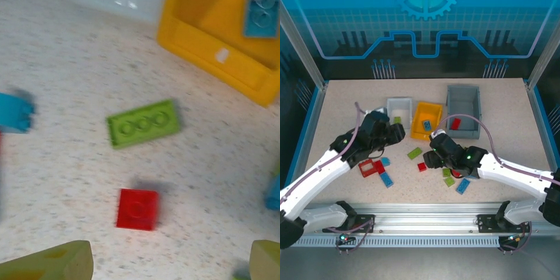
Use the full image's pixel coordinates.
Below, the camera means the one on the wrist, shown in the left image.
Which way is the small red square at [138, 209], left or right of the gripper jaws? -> Left.
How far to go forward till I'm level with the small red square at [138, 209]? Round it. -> 0.11 metres.
